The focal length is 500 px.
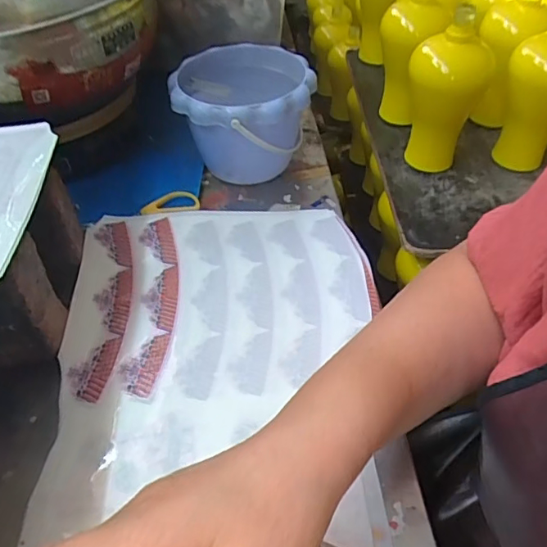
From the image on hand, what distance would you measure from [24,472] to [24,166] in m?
0.23

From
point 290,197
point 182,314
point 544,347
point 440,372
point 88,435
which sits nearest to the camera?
point 544,347

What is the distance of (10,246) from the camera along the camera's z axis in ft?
1.12

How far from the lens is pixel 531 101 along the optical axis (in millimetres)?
644

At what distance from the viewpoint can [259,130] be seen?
0.50 metres

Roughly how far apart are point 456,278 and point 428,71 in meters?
0.39

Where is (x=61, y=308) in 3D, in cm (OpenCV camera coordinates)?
(-18.3, 3.0, 42.8)

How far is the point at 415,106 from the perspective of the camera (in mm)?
645

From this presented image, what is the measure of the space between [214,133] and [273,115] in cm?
6.4

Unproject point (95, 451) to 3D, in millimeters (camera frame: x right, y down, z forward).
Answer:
(-134, 134, 373)

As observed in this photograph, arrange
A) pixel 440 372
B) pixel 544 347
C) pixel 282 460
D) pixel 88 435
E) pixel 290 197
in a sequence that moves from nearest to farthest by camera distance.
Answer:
pixel 282 460 < pixel 544 347 < pixel 440 372 < pixel 88 435 < pixel 290 197

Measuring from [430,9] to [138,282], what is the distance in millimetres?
553

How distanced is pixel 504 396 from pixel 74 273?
375 millimetres

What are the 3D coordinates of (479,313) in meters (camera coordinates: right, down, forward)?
(0.129, 0.025, 0.311)

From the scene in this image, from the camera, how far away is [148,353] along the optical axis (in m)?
0.43

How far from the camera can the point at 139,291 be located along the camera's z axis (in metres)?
0.48

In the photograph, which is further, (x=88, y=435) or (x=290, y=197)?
(x=290, y=197)

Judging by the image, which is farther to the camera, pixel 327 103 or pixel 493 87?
pixel 327 103

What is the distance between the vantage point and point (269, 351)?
16.84 inches

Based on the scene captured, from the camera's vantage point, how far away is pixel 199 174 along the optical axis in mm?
597

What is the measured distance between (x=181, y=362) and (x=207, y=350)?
2.4 cm

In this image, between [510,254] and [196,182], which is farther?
[196,182]

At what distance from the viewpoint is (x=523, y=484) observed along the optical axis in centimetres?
22.8
